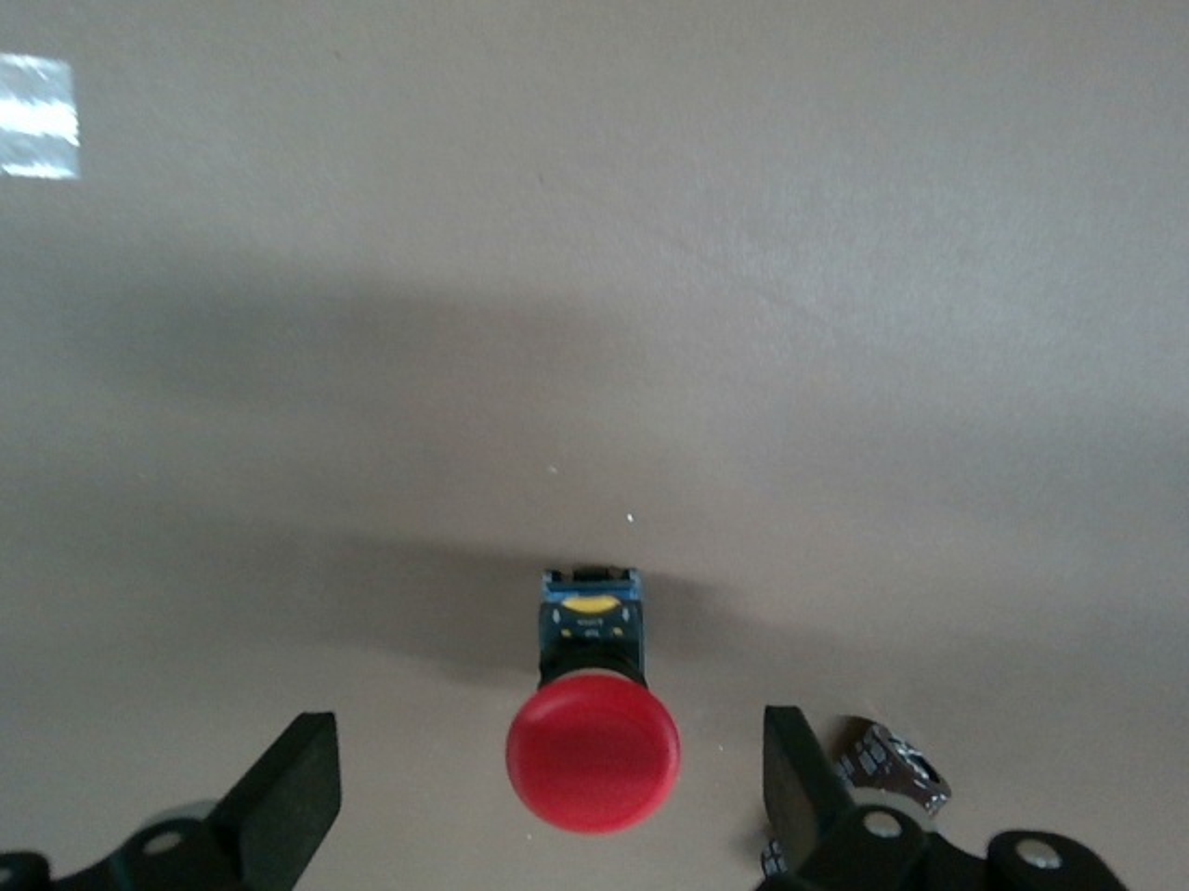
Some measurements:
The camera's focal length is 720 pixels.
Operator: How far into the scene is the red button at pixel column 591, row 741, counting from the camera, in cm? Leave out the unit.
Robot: 15.2
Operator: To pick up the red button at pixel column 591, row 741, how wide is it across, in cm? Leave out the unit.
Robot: 3.7
